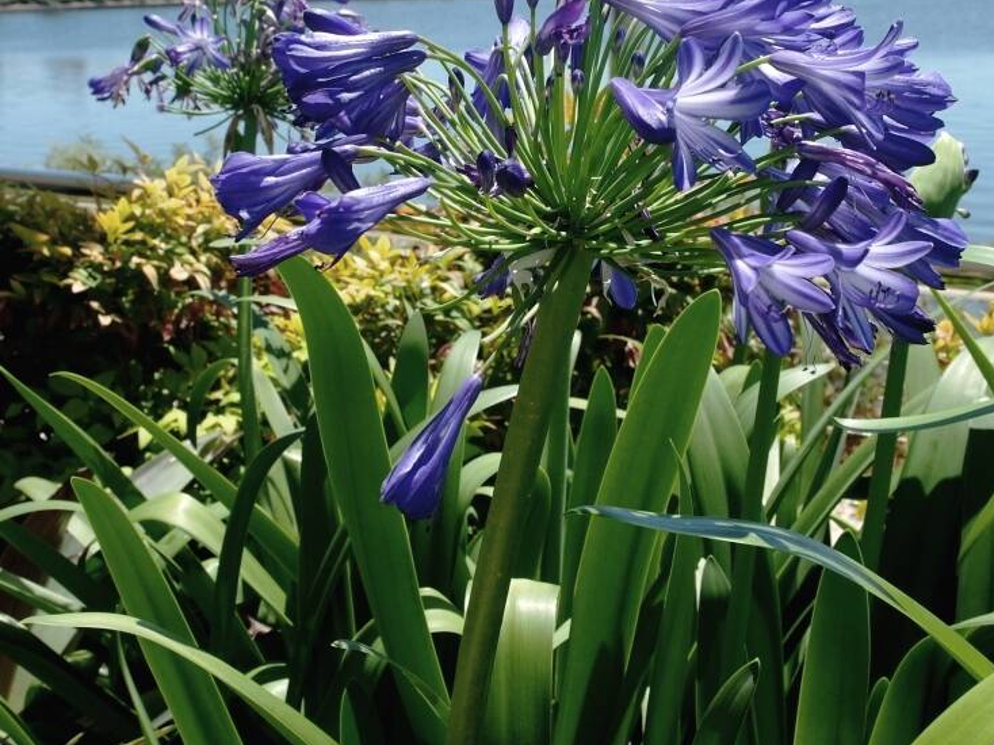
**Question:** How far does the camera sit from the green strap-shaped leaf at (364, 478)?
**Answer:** 56.2cm

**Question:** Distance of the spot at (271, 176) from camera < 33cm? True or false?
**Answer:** false

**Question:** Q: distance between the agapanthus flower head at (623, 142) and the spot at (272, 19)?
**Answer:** 43.2cm

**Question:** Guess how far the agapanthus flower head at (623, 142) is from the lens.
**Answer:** 44.2cm

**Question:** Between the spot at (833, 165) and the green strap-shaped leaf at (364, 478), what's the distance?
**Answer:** 20.1cm

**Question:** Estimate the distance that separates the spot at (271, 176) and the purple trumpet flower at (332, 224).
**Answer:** 3.0cm

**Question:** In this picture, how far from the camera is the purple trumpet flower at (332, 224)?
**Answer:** 42.2cm

